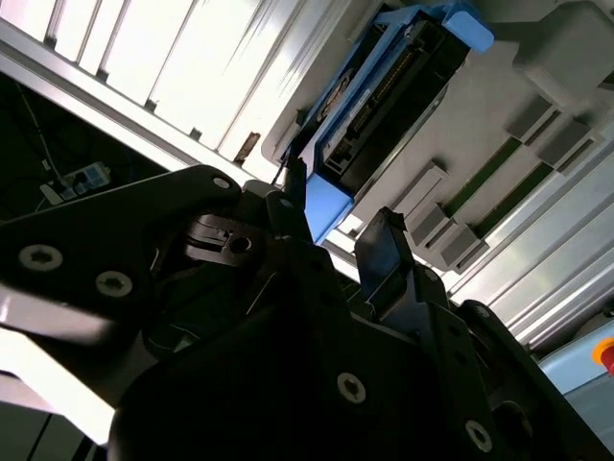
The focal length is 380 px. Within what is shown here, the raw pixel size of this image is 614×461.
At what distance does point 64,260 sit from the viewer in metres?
0.064

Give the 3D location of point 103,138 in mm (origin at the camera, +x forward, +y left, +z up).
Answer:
(1138, 612, 271)

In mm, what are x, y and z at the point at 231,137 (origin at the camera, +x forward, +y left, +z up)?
(304, 59, 73)

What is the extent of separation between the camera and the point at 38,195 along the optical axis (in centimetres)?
122.0

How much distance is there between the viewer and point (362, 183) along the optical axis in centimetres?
15.5

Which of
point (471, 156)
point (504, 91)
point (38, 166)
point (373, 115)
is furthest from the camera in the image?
point (38, 166)

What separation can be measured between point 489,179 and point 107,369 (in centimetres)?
30.5

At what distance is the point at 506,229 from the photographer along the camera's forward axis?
33.7cm

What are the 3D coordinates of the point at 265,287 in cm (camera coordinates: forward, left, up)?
(9.5, 1.0, -1.5)

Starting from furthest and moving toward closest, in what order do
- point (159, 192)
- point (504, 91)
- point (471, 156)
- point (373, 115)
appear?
point (471, 156) → point (504, 91) → point (373, 115) → point (159, 192)

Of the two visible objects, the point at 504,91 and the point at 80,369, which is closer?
the point at 80,369

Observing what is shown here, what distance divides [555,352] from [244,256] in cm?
39.1

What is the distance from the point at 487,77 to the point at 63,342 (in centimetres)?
30.0

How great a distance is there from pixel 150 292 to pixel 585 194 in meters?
0.368

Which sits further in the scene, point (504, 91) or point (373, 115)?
point (504, 91)

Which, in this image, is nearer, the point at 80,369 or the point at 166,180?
the point at 80,369

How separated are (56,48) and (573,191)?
0.424 meters

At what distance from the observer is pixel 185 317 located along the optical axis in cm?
144.2

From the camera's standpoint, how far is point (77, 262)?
6.5cm

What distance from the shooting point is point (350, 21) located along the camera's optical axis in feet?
0.847

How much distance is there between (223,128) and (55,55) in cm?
13.0

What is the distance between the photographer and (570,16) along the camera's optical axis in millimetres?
135

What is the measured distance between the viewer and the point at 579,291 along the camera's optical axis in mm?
368
